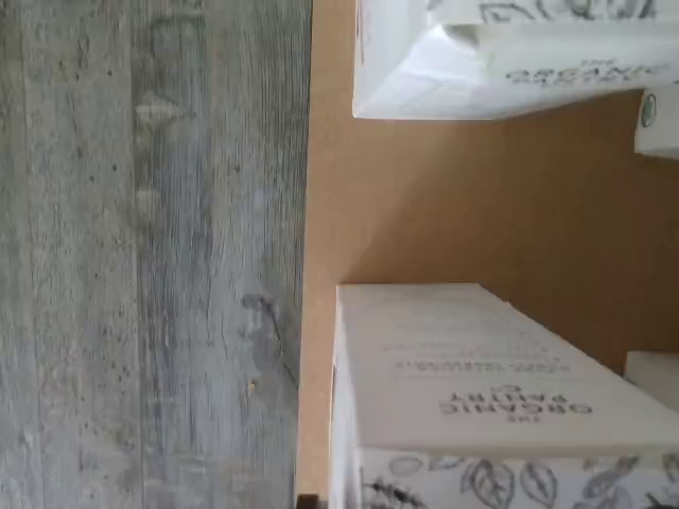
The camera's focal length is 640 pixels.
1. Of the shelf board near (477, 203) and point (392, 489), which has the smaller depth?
Point (392, 489)
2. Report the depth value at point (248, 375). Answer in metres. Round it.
0.37 m
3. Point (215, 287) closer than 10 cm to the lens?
No
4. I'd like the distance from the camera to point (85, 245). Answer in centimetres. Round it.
35 cm
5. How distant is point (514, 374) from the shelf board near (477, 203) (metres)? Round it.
0.15 m
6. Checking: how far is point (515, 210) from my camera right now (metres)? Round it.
0.29 m
